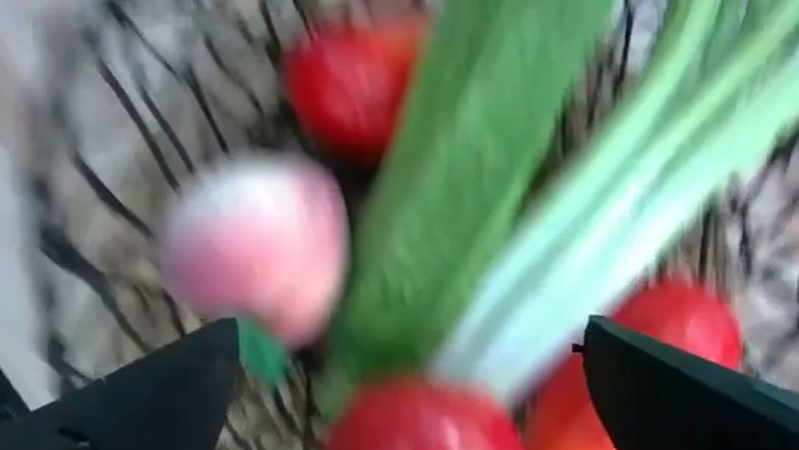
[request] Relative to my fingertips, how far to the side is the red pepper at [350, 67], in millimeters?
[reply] 22 mm to the left
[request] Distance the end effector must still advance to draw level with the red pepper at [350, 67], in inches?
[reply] approx. 4.7 in
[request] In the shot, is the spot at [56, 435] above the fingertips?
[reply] no
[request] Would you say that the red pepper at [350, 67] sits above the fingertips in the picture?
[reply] yes
